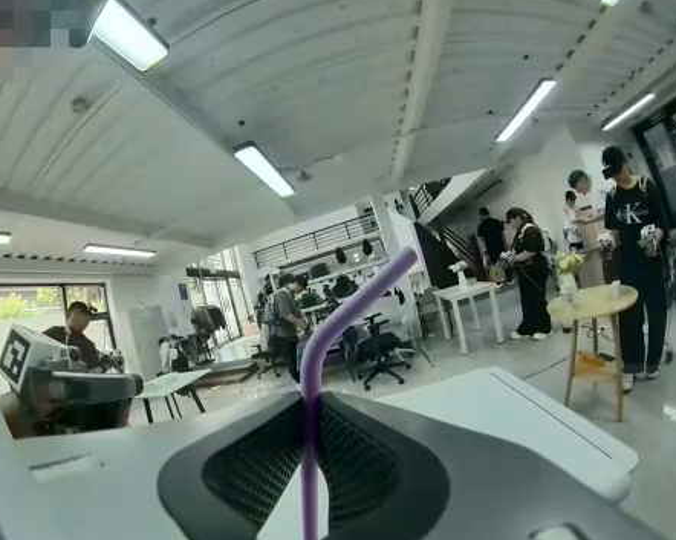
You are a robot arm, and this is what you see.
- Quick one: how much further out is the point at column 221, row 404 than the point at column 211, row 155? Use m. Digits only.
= 0.76
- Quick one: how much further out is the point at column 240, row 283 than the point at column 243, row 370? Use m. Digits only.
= 1.03
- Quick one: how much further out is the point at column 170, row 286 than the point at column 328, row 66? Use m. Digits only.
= 2.96
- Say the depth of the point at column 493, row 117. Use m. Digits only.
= 2.54
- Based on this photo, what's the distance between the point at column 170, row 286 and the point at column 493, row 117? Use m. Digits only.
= 6.64
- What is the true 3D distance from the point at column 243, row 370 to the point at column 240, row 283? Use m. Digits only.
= 1.98
